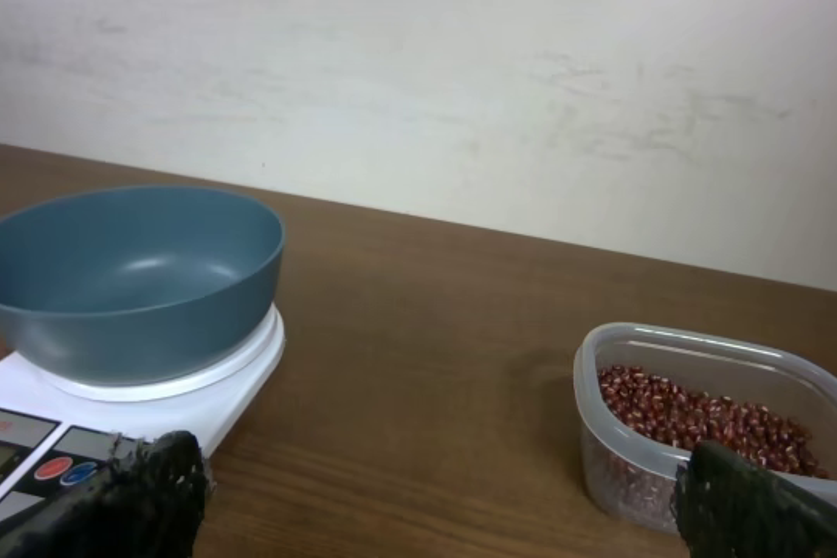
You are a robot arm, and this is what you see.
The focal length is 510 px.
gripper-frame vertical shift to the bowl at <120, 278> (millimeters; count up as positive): -78
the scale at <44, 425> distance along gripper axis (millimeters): 141
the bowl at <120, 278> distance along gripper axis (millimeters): 252
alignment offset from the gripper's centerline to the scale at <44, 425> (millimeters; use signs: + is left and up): [222, -116]
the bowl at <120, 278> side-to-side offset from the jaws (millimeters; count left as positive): 237
